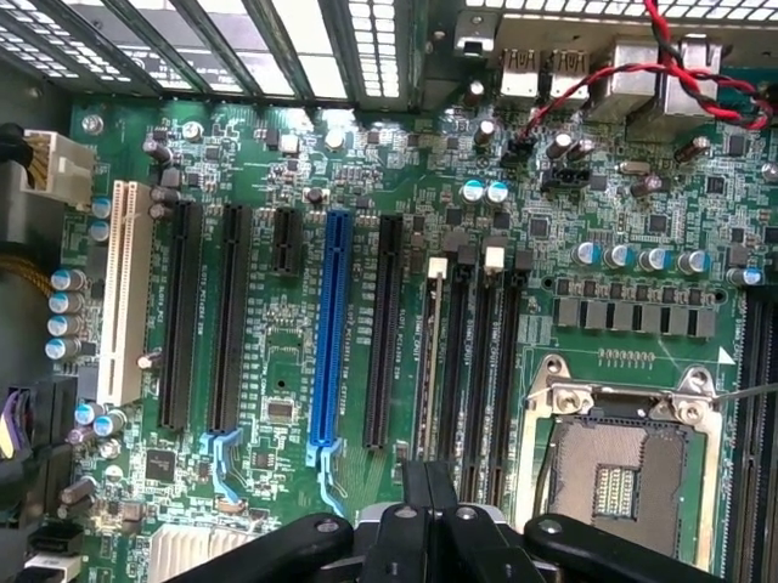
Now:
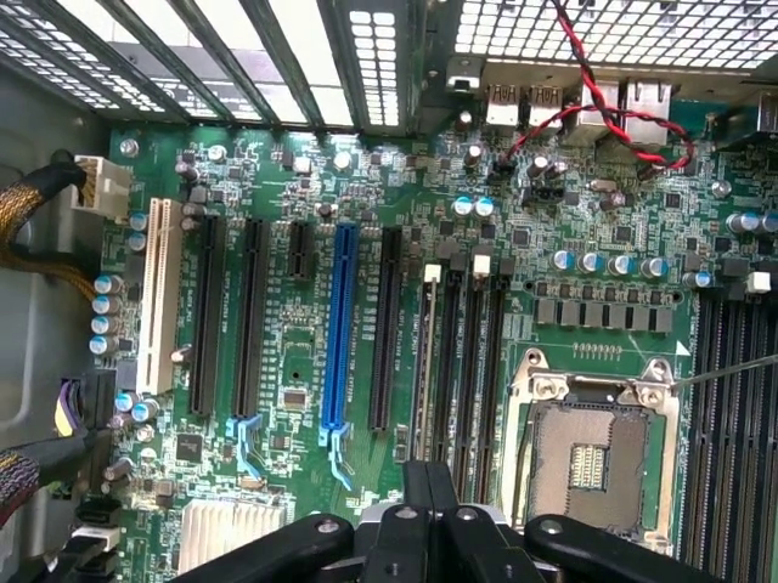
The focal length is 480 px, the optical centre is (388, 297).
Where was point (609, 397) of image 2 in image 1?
[640, 412]
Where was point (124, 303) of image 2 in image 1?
[87, 301]
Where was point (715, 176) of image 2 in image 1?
[765, 157]
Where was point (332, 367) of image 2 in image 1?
[322, 375]
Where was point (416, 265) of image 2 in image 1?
[419, 258]
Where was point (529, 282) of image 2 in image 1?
[548, 278]
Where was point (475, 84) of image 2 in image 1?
[489, 46]
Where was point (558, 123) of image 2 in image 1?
[585, 93]
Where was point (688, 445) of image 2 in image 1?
[732, 467]
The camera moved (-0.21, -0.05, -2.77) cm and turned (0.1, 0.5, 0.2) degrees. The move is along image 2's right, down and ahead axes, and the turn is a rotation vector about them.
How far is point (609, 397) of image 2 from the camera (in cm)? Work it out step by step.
In image 1: (640, 412)
Lens distortion: small
With the camera's turn undone = (640, 412) rotated by (-0.1, -0.5, -0.2) degrees = (635, 411)
Parallax in x = 635 - 609 = 26 px
Pixels from centre = 635 - 388 = 247 px
Depth = (focal length · move right - pixels from centre · move ahead) / parallax = (480 · (-0.21) - 247 · (-2.77)) / 26 = (-100.8 - (-684.19)) / 26 = 583.39 / 26 = 22.4 cm
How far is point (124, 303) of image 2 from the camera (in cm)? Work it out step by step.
In image 1: (87, 301)
Lens distortion: small
With the camera's turn undone = (87, 301) rotated by (-0.1, -0.5, -0.2) degrees = (81, 303)
Parallax in x = 81 - 124 = -43 px
Pixels from centre = 81 - 388 = -307 px
Depth = (focal length · move right - pixels from centre · move ahead) / parallax = (480 · (-0.21) - (-307) · (-2.77)) / (-43) = (-100.8 - 850.39) / (-43) = -951.19 / (-43) = 22.1 cm
